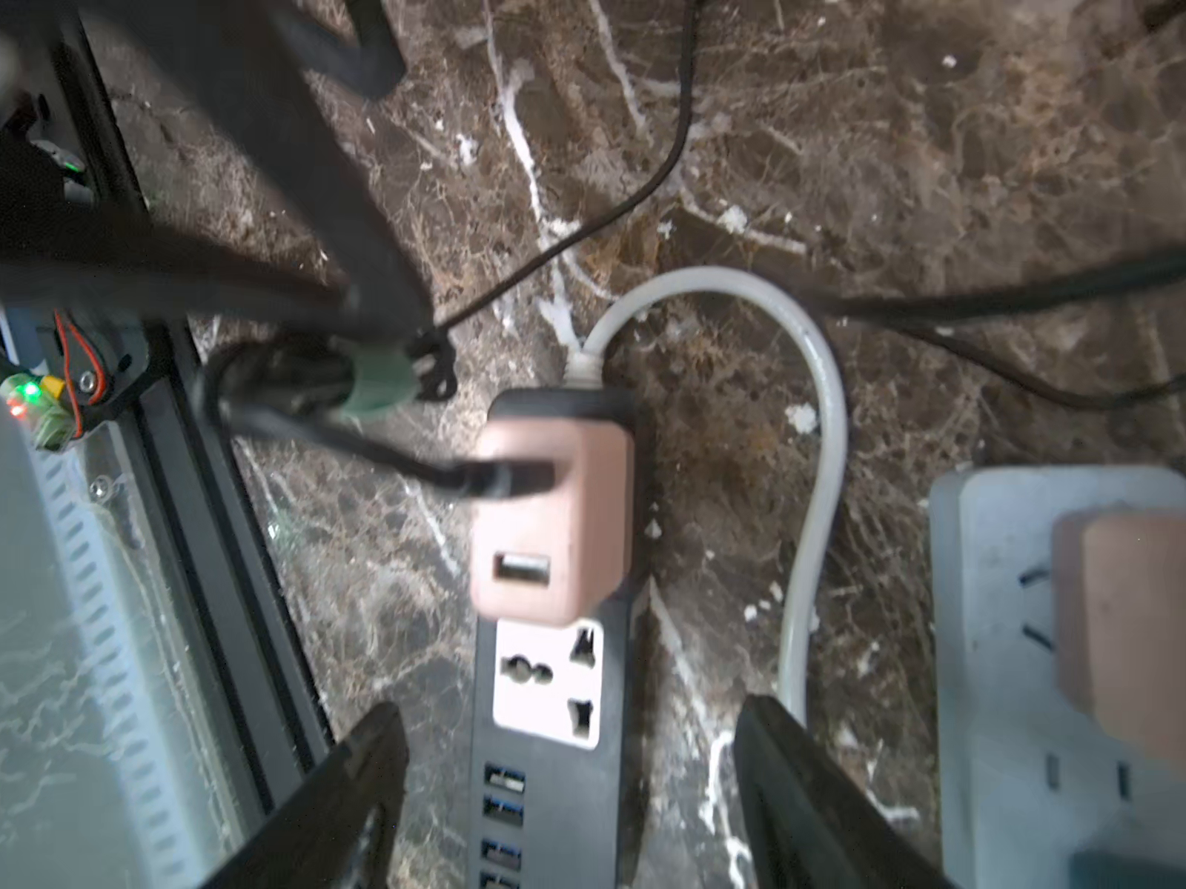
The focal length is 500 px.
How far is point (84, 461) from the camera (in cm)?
25.6
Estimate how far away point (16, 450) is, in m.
0.274
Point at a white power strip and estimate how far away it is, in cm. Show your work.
Position in the image: (548, 671)
Opposite edges: (493, 679), (601, 685)
Span in pixels = sqrt((601 - 493)^2 + (685 - 679)^2) = 108 px
Real span ≈ 3.4 cm
Depth = focal length * real span / span in pixels = 500 * 3.4 / 108 = 15.7 cm
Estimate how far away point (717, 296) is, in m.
0.165
